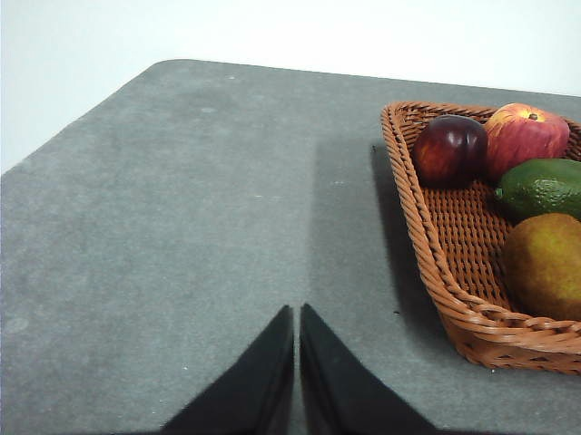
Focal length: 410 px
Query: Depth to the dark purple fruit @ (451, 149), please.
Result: 35.1 cm, roughly.
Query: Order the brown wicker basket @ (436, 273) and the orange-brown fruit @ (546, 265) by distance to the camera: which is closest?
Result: The brown wicker basket is the nearer one.
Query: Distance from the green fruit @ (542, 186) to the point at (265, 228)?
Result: About 21.4 cm, straight-line.
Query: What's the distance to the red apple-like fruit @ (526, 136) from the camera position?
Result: Approximately 34.7 cm.
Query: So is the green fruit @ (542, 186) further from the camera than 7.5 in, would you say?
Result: Yep
